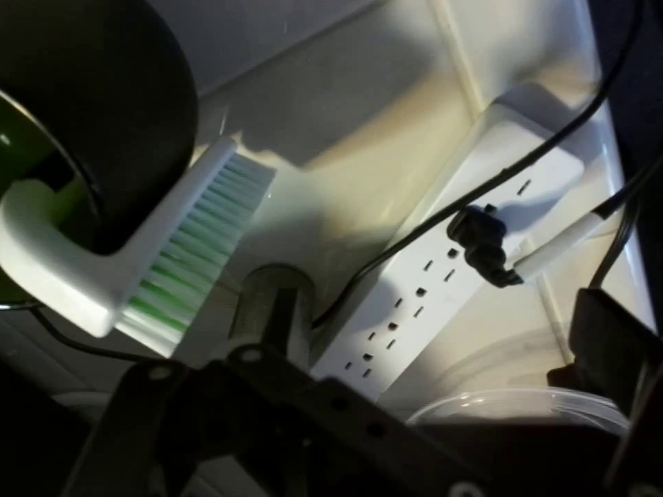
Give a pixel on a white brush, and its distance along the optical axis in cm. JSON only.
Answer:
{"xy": [190, 235], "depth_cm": 16.3}

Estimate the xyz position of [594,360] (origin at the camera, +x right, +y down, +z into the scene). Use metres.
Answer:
(0.076, 0.032, 0.145)

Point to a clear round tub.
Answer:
(515, 404)

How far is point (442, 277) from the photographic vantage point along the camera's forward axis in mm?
256

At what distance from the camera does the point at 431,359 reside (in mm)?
333

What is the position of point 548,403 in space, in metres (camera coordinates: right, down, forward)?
(0.128, 0.092, 0.297)

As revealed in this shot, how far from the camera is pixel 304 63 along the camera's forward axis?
221mm

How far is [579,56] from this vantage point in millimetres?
213

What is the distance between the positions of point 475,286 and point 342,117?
0.108 m

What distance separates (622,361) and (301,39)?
0.170 m

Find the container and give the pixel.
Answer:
[273, 297]

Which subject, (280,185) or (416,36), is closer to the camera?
(416,36)

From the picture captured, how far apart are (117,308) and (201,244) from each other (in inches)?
1.34

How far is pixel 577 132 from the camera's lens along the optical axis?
23.0 centimetres

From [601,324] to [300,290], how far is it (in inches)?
6.60

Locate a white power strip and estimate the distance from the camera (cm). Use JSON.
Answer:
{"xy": [418, 290], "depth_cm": 26.7}

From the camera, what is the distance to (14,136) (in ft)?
0.586

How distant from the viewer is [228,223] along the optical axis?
0.176 meters

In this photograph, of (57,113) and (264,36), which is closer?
(57,113)

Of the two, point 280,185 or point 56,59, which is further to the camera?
point 280,185

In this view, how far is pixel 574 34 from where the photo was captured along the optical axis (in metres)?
0.208
